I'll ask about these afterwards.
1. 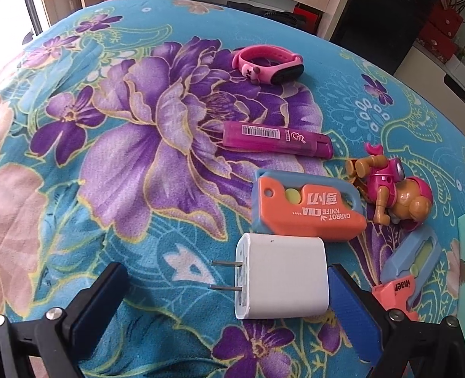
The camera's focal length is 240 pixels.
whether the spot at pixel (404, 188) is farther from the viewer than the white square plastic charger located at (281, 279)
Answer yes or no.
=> Yes
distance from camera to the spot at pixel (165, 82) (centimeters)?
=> 17.6
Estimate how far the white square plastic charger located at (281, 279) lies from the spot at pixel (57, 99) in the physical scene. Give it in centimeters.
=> 22.1
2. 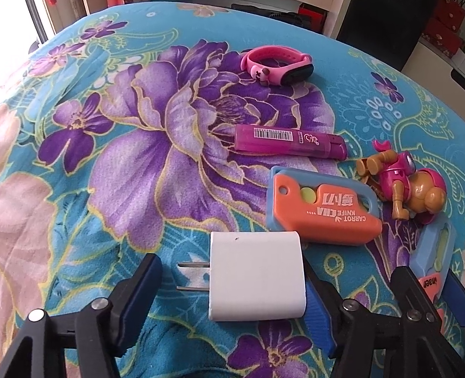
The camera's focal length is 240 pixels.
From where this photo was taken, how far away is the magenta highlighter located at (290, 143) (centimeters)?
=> 15.0
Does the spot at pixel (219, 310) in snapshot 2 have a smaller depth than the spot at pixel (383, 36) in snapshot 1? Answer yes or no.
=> Yes
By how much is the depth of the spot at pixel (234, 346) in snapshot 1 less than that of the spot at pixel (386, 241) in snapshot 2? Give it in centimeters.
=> 3.3
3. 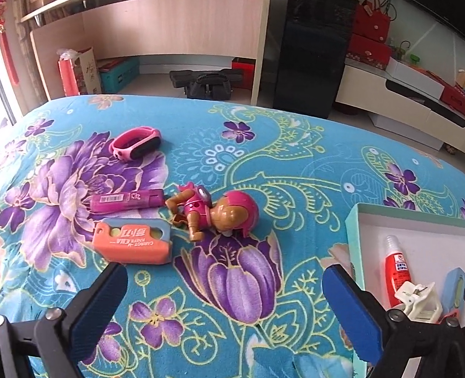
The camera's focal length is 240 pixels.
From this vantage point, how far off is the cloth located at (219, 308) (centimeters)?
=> 16.5
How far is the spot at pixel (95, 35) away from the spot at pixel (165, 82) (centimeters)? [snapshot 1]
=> 15.4
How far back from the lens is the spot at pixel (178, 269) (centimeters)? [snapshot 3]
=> 18.6
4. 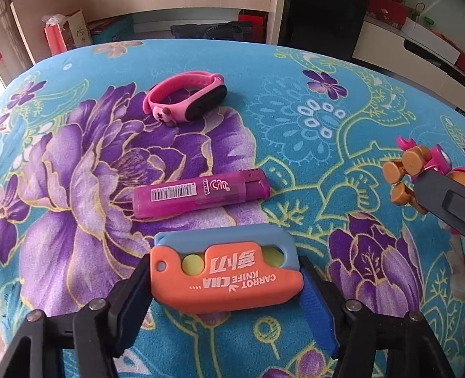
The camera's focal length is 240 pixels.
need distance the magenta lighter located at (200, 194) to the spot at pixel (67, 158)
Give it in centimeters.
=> 11.5
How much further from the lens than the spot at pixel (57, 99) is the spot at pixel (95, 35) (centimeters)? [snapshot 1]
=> 5.4
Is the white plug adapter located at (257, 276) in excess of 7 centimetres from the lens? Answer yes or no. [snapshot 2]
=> Yes
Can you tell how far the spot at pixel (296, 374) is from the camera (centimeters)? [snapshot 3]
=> 12.9
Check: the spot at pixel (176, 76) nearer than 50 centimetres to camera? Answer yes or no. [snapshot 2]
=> Yes
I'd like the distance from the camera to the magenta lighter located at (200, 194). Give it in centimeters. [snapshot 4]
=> 13.1
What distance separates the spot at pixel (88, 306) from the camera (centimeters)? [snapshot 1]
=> 6.8
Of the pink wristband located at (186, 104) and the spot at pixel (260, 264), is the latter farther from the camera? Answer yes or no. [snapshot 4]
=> No
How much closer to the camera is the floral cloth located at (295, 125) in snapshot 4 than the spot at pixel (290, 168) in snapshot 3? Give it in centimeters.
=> 9.6
